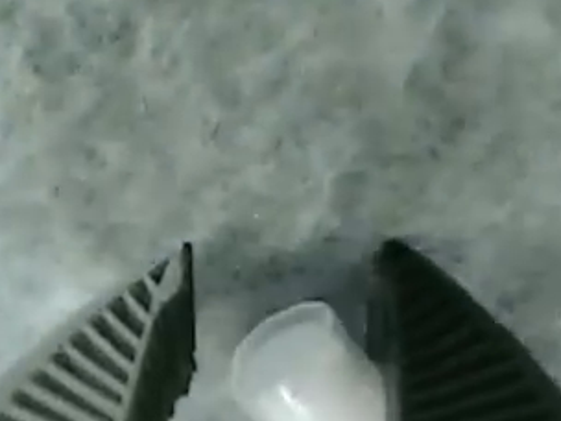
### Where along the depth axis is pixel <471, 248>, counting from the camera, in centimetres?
~12 cm

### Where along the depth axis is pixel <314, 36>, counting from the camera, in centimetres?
~11 cm

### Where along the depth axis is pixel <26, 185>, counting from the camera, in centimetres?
~12 cm

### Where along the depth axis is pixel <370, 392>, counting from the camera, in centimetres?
~12 cm

